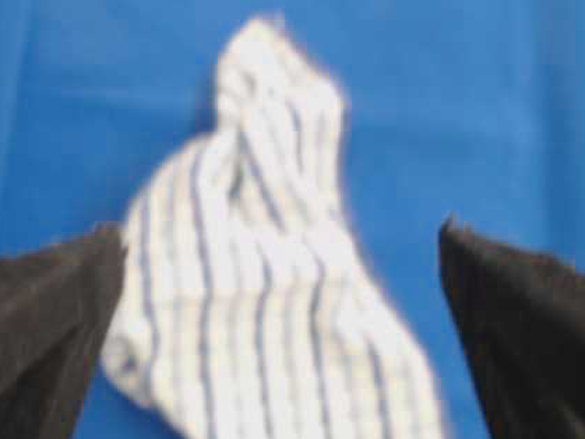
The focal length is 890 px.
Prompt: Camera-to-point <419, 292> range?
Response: The camera is 44.2 centimetres from point <419, 292>.

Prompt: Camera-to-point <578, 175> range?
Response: The camera is 47.0 centimetres from point <578, 175>.

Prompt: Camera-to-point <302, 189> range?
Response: The camera is 42.2 centimetres from point <302, 189>.

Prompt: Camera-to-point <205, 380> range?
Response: The camera is 39.9 centimetres from point <205, 380>.

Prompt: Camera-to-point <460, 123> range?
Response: The camera is 47.8 centimetres from point <460, 123>.

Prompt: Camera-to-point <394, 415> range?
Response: The camera is 39.7 centimetres from point <394, 415>.

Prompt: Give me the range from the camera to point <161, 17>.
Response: Its depth is about 50.4 centimetres.

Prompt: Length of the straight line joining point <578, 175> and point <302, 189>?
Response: Straight line: 15.3 centimetres.

